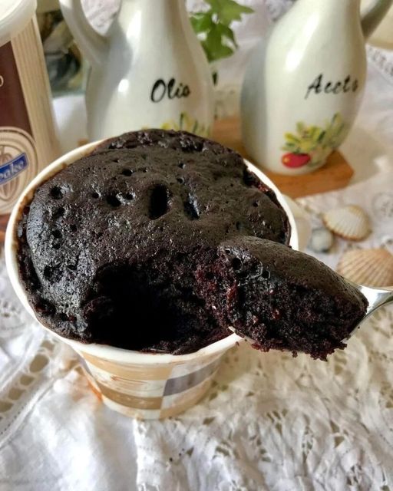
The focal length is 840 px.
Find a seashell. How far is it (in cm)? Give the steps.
Location: (348, 222)
Endpoints: (323, 216), (370, 228)
Apparent size = sqrt((370 - 323)**2 + (228 - 216)**2) = 49 px
Real size ~ 2.4 cm
Depth = focal length * real size / apparent size = 840 * 2.4 / 49 = 41.1 cm
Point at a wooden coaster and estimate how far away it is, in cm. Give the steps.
Location: (290, 183)
Endpoints: (213, 133), (344, 186)
Apparent size = sqrt((344 - 213)**2 + (186 - 133)**2) = 141 px
Real size ~ 7.3 cm
Depth = focal length * real size / apparent size = 840 * 7.3 / 141 = 43.5 cm
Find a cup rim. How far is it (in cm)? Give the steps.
Location: (105, 347)
Endpoints: (6, 230), (241, 338)
Apparent size = sqrt((241 - 6)**2 + (338 - 230)**2) = 259 px
Real size ~ 9.5 cm
Depth = focal length * real size / apparent size = 840 * 9.5 / 259 = 30.8 cm
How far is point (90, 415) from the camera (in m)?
0.355
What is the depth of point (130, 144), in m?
0.337
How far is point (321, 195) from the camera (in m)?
0.438
